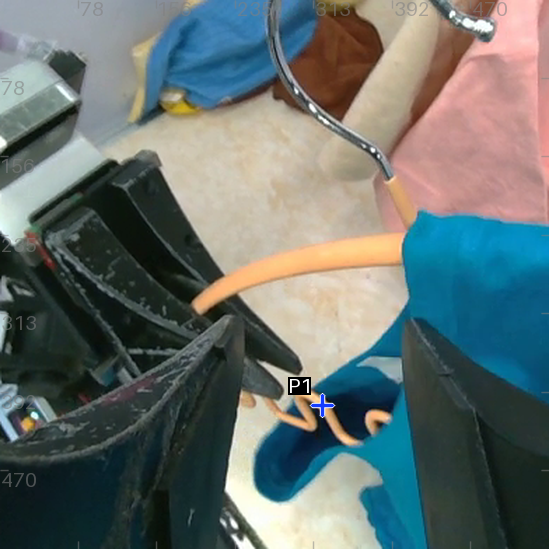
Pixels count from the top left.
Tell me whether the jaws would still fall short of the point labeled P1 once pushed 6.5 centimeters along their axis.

Nope

